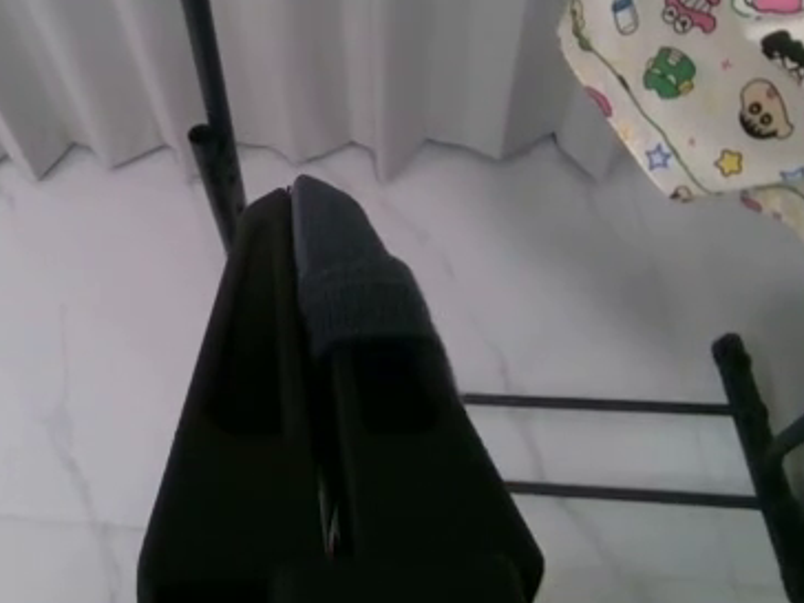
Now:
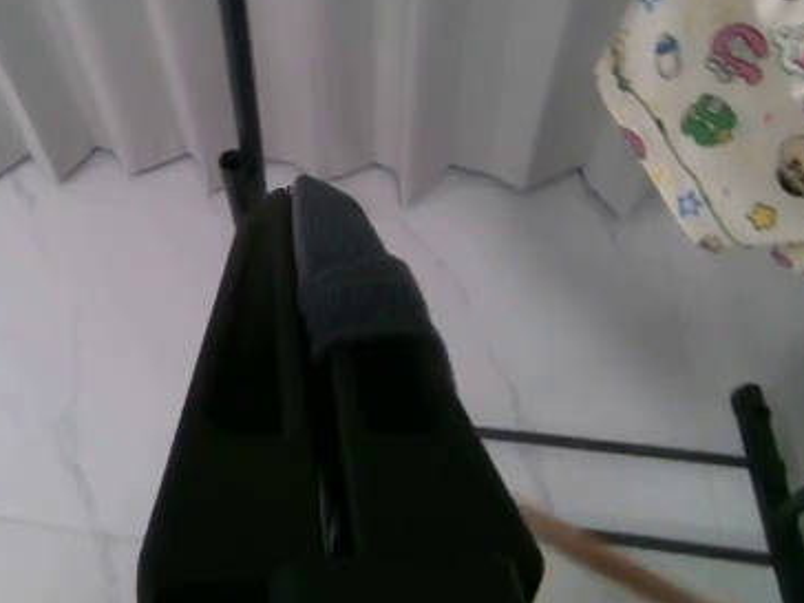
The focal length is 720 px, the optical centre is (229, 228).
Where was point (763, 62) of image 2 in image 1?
[716, 9]
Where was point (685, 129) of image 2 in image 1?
[647, 83]
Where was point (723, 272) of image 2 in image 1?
[698, 228]
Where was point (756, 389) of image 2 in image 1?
[736, 338]
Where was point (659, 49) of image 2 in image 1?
[615, 6]
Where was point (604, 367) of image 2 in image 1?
[587, 328]
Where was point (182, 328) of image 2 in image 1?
[169, 317]
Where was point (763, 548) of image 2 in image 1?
[750, 493]
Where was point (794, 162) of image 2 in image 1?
[754, 105]
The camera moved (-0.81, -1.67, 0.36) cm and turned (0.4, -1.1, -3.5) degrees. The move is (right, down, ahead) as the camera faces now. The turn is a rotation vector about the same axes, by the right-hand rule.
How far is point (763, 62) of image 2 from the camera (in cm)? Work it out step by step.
Same point in image 1: (716, 9)
Lens distortion: too large to triangulate
Depth by eye ≈ 55.5 cm
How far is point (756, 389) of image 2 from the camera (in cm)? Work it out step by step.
Same point in image 1: (736, 338)
Lens distortion: too large to triangulate
Depth by eye ≈ 114.6 cm
